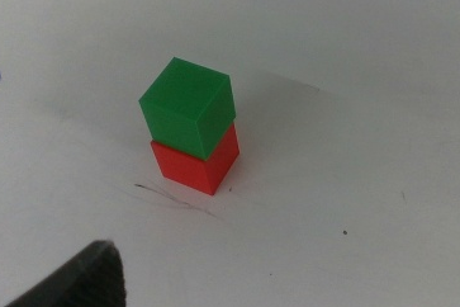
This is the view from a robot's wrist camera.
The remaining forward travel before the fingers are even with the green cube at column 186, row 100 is 11.5 in.
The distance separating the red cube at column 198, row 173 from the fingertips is 13.8 in.
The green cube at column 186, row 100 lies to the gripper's left.
